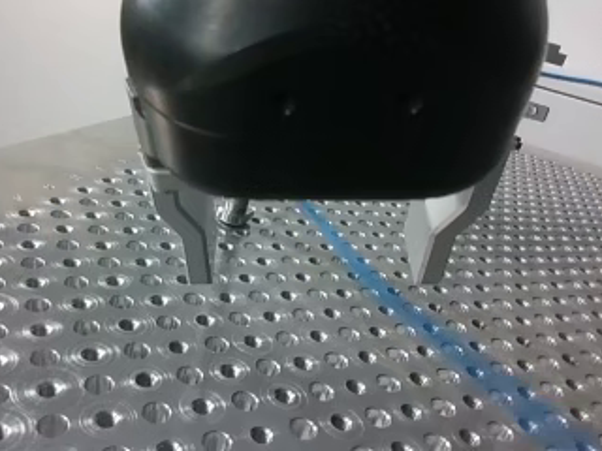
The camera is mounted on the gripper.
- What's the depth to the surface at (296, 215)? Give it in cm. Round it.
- 33cm
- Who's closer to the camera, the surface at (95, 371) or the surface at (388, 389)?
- The surface at (95, 371)
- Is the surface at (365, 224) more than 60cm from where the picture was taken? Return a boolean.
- False
